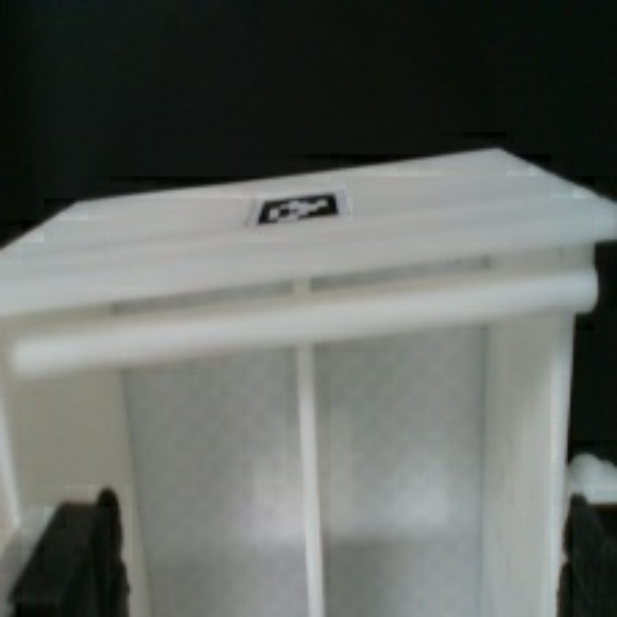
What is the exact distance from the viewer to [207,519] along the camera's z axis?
158 millimetres

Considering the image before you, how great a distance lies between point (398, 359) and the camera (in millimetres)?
148

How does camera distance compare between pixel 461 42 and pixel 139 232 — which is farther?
pixel 461 42

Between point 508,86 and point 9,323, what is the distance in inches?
5.51

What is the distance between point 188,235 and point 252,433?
0.206 feet

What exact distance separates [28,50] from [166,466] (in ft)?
0.286

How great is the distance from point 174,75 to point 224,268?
0.217 ft

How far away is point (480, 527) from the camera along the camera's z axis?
15.9cm

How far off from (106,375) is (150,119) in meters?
0.048

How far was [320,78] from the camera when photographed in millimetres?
136

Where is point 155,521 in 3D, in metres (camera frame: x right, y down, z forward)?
(-0.057, 0.045, 0.158)

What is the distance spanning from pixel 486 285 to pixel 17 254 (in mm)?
107

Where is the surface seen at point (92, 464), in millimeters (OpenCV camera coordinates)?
(-65, 27, 128)

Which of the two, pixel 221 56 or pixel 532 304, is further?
pixel 221 56

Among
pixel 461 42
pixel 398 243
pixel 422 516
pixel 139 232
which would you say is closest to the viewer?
pixel 398 243

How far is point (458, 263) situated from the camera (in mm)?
144

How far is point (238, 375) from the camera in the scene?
149 millimetres

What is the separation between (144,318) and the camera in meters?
0.094

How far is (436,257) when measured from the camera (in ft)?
0.284

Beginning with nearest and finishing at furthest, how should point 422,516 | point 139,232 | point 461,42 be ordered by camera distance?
point 139,232, point 461,42, point 422,516

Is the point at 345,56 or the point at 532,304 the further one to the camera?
the point at 345,56

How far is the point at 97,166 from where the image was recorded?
0.460ft

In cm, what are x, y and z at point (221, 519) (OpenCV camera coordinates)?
(-3.3, 4.4, 15.8)
